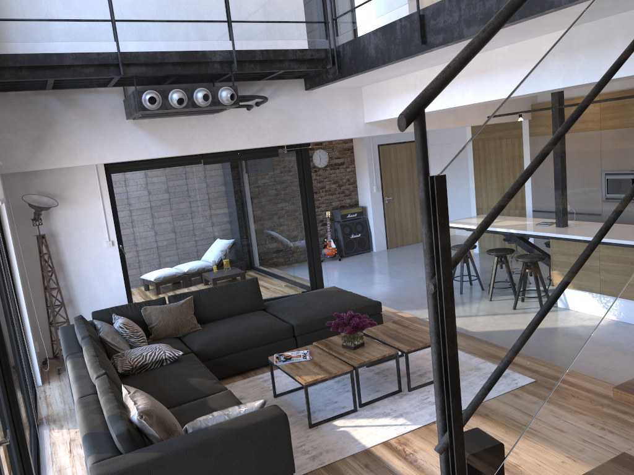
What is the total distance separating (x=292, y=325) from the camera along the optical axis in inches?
206

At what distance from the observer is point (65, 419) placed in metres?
4.50

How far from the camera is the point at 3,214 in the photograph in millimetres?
5021

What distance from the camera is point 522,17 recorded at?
372 cm

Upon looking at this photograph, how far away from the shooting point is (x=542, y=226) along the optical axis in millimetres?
1244

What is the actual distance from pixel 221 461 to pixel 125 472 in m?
0.47

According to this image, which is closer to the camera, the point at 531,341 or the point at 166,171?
the point at 531,341

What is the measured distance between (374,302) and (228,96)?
2524 mm

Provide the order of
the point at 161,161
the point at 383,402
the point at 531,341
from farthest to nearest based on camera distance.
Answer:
the point at 161,161
the point at 383,402
the point at 531,341

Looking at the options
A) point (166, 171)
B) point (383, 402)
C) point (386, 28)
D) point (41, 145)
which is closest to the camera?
point (383, 402)

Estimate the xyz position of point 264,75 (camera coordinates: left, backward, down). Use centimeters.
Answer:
(59, -614, -191)

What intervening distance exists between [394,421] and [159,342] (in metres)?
2.30

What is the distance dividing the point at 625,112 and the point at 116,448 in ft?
8.65

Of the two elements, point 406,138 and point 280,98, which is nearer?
point 280,98

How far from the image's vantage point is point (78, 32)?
4752 mm

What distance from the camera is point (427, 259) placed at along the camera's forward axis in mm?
1150

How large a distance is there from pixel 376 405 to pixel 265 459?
56.3 inches

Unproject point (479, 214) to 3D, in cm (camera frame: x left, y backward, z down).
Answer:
(-34, -115, -7)

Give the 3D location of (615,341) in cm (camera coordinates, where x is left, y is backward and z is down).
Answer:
(-290, -534, 93)

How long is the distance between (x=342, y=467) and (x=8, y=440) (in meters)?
2.00

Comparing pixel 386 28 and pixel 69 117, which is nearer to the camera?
pixel 386 28

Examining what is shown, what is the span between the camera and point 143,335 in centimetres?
484

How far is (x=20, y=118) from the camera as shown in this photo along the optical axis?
5259 mm
